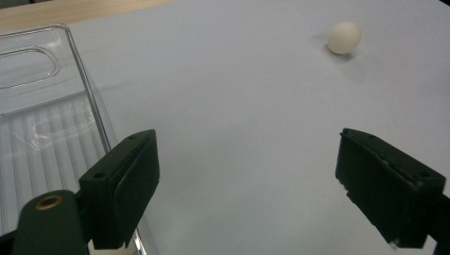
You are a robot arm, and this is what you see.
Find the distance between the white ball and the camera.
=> About 28.2 centimetres
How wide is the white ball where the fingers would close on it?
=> About 3.7 centimetres
